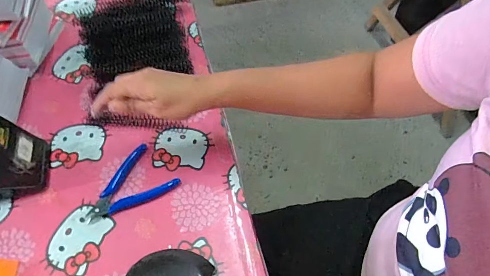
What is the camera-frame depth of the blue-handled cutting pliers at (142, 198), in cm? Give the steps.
Edges: (86, 217), (180, 180)
Actual size parallel to the image plane ≈ 13.7 cm
Apparent size = √((180 − 86)² + (217 − 180)²) = 101 px
Focal length ≈ 320 px
Depth = focal length × actual size ÷ apparent size = 320 × 13.7 ÷ 101 = 43.4 cm
